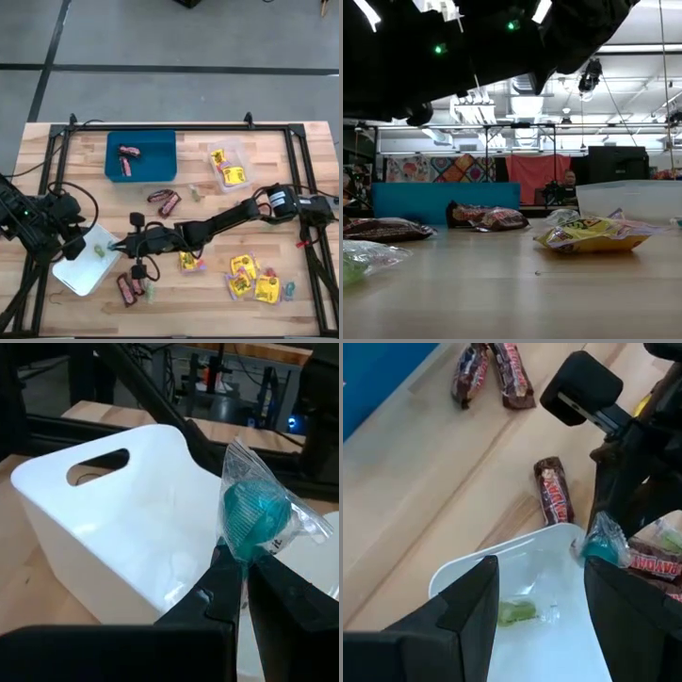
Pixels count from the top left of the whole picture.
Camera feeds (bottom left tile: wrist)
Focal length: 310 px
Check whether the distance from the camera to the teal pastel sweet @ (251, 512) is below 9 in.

Yes

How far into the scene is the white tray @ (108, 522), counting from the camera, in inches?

10.7 in

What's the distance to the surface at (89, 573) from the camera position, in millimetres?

175 mm

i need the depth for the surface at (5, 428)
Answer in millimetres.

358 mm

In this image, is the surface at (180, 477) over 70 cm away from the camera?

No

